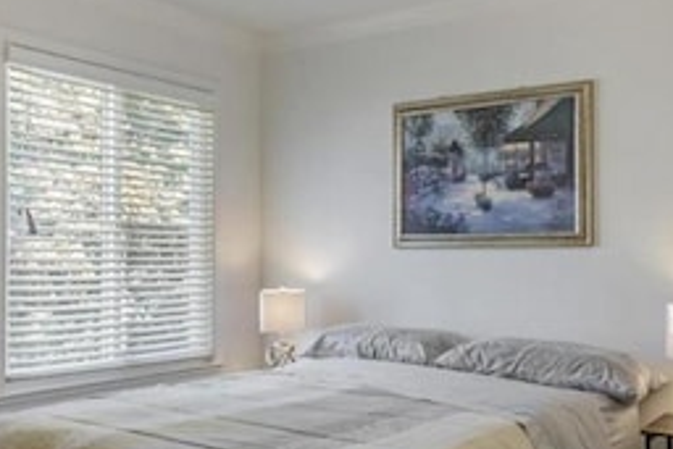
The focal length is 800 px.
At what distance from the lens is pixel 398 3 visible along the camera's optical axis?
4.37m

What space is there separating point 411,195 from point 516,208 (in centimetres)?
65

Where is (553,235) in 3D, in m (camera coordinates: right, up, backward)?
(1.07, -0.05, -3.87)

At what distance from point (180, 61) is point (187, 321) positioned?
1475 millimetres

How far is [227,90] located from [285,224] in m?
0.88

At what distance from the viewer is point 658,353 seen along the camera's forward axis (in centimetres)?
354

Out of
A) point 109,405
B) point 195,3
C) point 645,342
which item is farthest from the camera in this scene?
point 195,3

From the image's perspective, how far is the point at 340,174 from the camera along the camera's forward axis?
15.6 feet

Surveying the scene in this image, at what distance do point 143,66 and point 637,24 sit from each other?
253 centimetres

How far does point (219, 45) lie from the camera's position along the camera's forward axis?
16.0 feet

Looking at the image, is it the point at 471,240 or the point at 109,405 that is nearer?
the point at 109,405

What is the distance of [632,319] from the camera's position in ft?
11.9

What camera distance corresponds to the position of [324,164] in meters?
4.83

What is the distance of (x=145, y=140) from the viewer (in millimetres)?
4421

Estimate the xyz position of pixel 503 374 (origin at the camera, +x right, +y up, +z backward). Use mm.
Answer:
(731, -654, -3421)

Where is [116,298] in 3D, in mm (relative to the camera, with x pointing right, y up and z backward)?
(-1131, -389, -4248)

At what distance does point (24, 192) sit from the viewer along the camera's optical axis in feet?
12.7

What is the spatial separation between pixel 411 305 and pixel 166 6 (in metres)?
2.11

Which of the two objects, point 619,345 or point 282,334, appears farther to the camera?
point 282,334

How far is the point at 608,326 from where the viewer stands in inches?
145

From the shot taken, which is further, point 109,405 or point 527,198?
point 527,198

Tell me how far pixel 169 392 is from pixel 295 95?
2.48m

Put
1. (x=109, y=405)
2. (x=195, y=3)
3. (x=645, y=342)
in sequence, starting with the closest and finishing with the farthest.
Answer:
(x=109, y=405) < (x=645, y=342) < (x=195, y=3)
